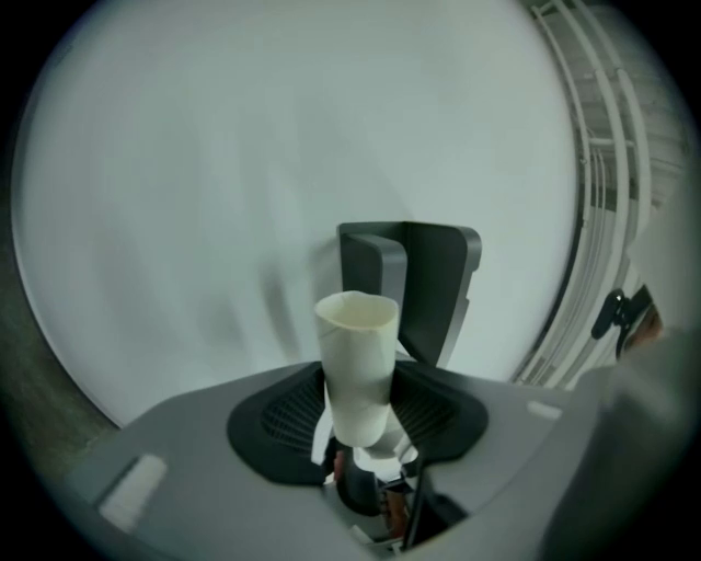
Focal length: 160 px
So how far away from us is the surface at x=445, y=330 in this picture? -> 5.6 inches, roughly.
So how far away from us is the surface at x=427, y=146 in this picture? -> 6.3 inches, roughly.
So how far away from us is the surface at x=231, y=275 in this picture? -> 5.9 inches, roughly.
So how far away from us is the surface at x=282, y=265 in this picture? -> 6.4 inches, roughly.
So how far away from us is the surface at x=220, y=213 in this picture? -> 5.2 inches, roughly.
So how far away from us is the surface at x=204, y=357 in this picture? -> 6.5 inches, roughly.
